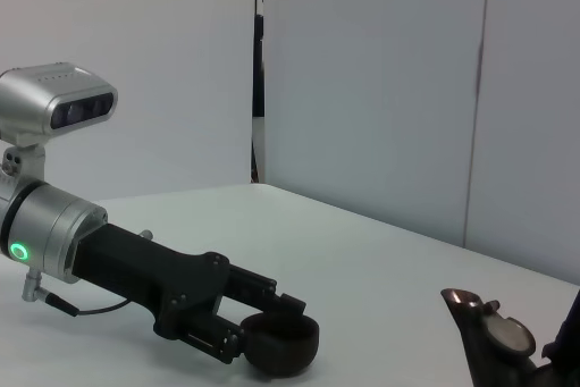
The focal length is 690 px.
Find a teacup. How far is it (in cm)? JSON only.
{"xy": [282, 343], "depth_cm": 42.4}
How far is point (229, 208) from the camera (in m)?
0.881
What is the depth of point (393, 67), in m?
0.770
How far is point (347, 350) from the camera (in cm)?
47.5
